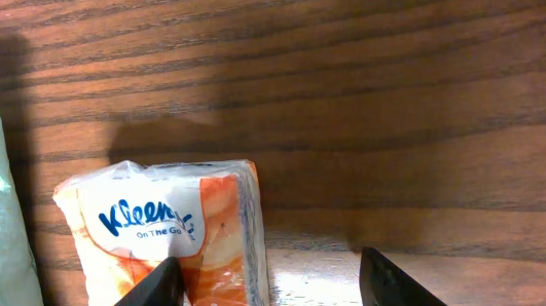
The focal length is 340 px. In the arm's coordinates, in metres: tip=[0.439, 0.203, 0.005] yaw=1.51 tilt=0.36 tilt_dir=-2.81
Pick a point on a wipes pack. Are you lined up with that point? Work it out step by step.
Wipes pack: pixel (149, 214)
Where the gripper would land: (263, 283)
Error right in the picture ≈ -0.030 m
Error up in the picture ≈ 0.021 m
Picture right, in the arm's axes = (cos(yaw), sin(yaw)) = (cos(1.51), sin(1.51)) = (0.061, 0.998)
Picture up, in the arm's axes = (-sin(yaw), cos(yaw)) = (-0.998, 0.061)
Move = error right × picture right + error up × picture up = -0.030 × (0.061, 0.998) + 0.021 × (-0.998, 0.061) = (-0.023, -0.029) m
Target = tip + move = (0.439, 0.203) + (-0.023, -0.029) = (0.416, 0.174) m
Length of the move = √((-0.023)² + (-0.029)²) = 0.037 m
Lined up (within 0.02 m)? 0.037 ≥ 0.02, so no
